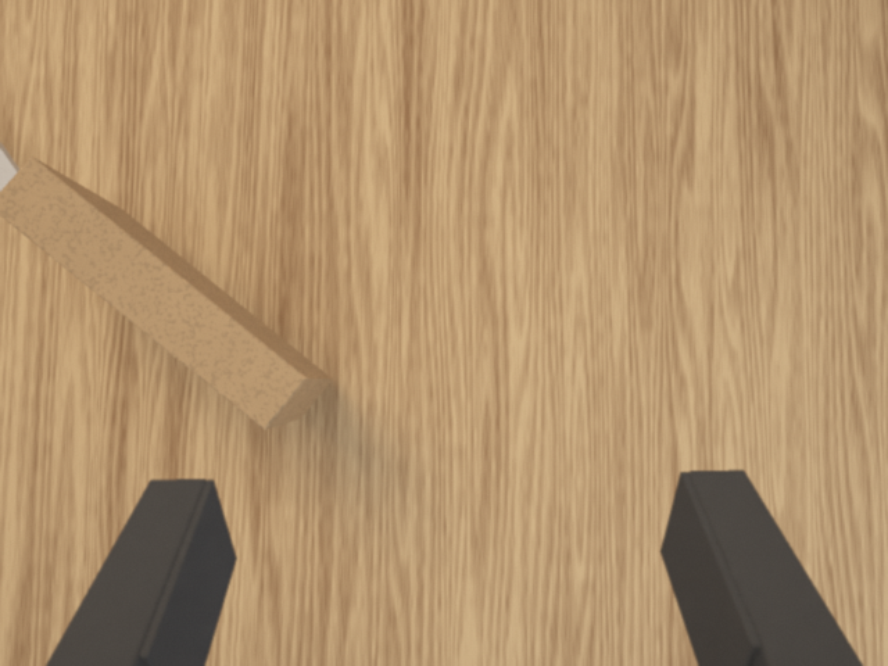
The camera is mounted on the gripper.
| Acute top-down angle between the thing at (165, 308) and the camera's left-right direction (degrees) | 39° |
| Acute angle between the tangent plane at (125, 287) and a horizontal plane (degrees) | 0° |
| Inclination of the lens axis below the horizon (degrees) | 85° |
